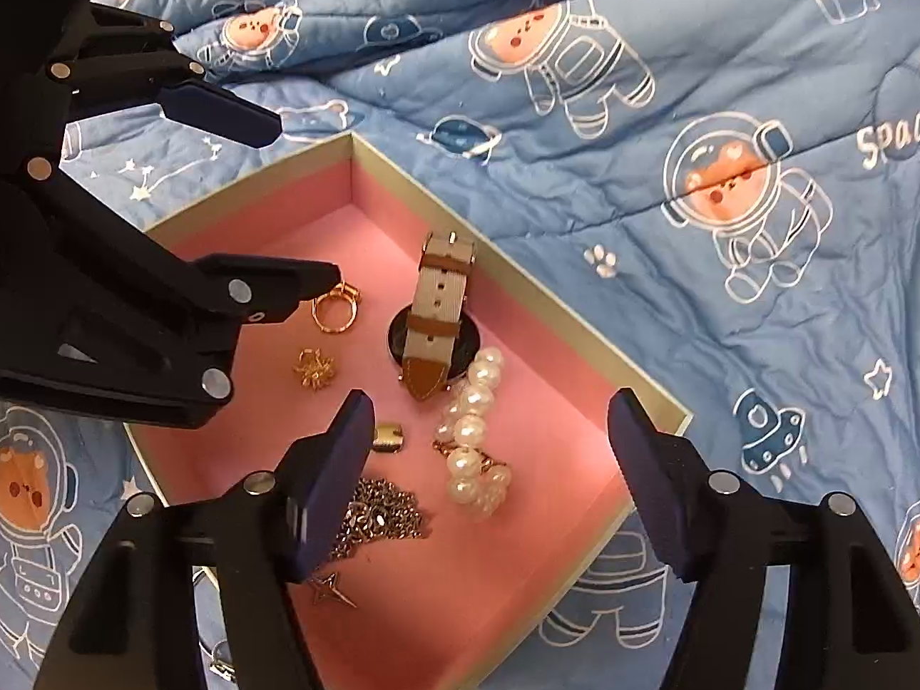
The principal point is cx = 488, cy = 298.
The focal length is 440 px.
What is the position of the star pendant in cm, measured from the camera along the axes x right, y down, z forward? [-5.5, 11.0, 12.1]
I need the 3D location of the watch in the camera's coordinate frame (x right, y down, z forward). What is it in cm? [-1.5, 0.3, 14.6]
